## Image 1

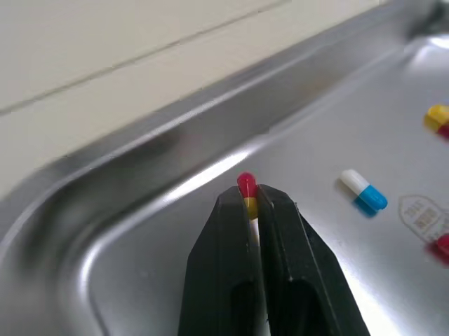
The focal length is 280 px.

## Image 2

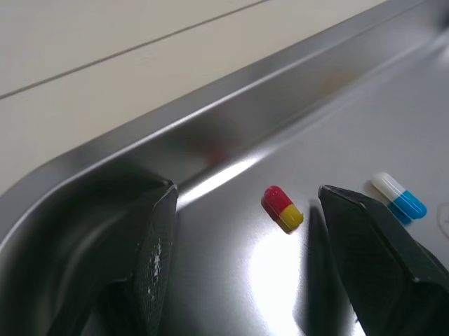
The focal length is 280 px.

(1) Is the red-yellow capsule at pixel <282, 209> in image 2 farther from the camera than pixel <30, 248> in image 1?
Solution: Yes.
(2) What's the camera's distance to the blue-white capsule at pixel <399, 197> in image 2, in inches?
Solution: 4.4 inches.
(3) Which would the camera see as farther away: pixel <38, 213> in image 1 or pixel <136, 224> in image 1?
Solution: Pixel <136, 224> in image 1.
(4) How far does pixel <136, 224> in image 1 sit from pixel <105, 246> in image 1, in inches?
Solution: 0.6 inches.
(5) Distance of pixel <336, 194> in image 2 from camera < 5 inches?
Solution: Yes.
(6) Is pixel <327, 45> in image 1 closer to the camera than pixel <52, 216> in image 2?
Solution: No.
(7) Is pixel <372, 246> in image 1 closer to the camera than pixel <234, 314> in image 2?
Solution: No.
